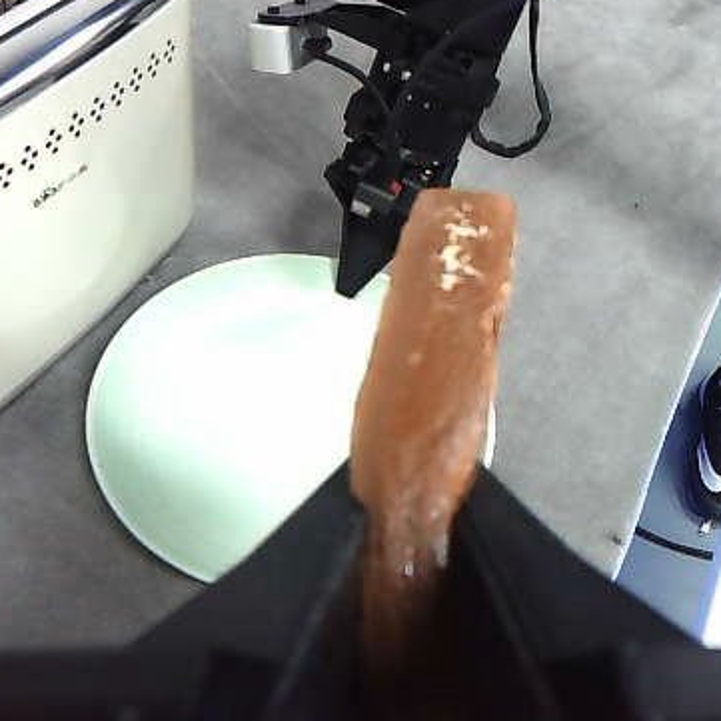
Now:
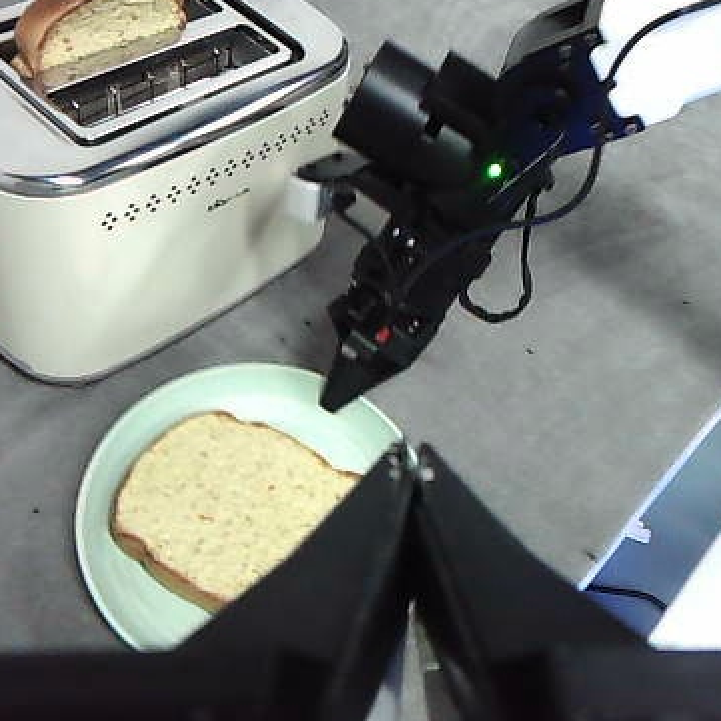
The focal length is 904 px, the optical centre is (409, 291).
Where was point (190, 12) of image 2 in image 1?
out of view
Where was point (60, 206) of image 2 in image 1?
out of view
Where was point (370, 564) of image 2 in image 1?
on the gripper
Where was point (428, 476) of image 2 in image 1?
on the gripper
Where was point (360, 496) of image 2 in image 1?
on the gripper
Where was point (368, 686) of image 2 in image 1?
on the gripper
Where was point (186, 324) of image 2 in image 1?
[41, 361]
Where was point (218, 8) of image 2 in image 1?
out of view
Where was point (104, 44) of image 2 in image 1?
out of view
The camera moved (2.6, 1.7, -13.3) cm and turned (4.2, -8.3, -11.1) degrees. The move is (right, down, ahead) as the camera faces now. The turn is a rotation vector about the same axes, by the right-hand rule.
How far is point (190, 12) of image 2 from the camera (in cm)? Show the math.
In image 1: out of view, so can't triangulate
Depth by eye ~ 56.4 cm
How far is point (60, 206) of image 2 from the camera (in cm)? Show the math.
In image 1: out of view, so can't triangulate
Depth by eye ~ 45.3 cm
